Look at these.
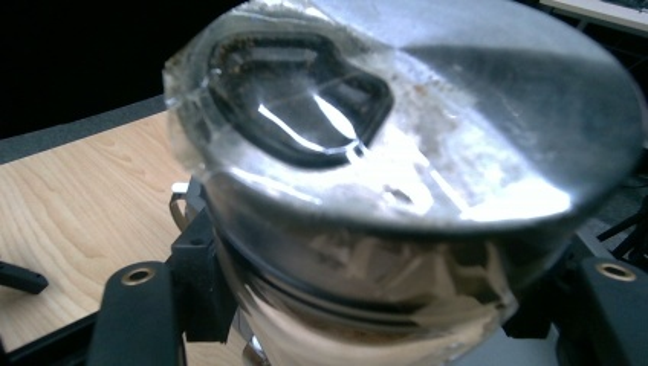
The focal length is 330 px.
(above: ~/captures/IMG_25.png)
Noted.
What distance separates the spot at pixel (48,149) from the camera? About 0.404 metres
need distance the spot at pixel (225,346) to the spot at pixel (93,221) About 0.185 metres
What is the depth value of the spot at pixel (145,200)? About 0.358 metres
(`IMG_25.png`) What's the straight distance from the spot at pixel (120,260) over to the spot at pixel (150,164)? About 0.137 metres
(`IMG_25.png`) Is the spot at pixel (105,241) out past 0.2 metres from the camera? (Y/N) Y
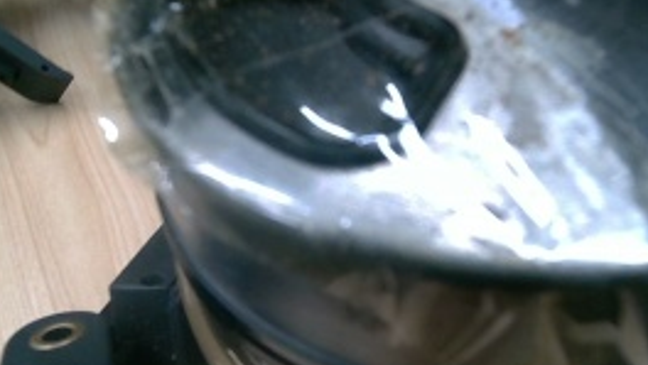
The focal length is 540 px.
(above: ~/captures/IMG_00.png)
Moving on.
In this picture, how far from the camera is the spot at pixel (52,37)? About 0.288 metres
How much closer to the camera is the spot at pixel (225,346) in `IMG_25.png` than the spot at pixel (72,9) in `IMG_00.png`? 0.043 metres
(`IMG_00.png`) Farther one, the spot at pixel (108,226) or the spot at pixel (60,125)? The spot at pixel (60,125)
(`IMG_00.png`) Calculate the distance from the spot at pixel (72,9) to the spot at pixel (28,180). About 0.124 metres
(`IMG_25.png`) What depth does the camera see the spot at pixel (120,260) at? About 0.303 metres
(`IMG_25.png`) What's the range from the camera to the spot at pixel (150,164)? About 0.399 metres
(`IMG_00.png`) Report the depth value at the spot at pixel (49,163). About 0.236 metres
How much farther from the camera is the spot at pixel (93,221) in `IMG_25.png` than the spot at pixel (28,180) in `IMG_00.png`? 0.096 metres
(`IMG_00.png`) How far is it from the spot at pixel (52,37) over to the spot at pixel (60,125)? About 0.066 metres
